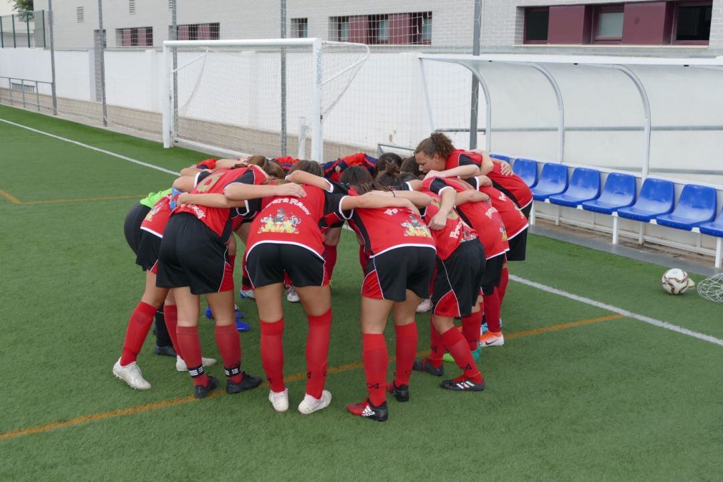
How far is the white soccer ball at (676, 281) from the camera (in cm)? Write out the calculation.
Edges: (661, 281), (691, 281)
True span ≈ 28.2 cm
Apparent span = 691 - 661 = 30 px
Focal length ≈ 760 px
Depth = focal length × true span / apparent span = 760 × 28.2 / 30 = 714.4 cm
